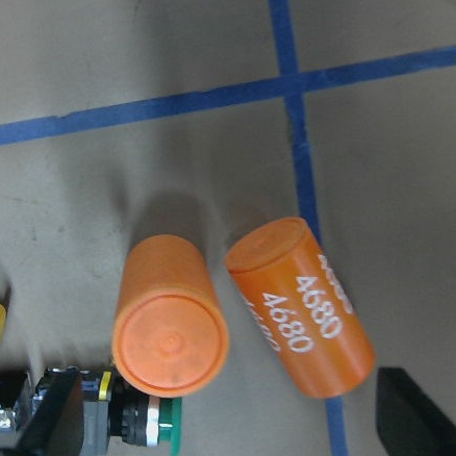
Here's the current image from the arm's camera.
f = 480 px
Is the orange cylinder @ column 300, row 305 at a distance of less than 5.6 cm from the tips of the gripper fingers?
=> No
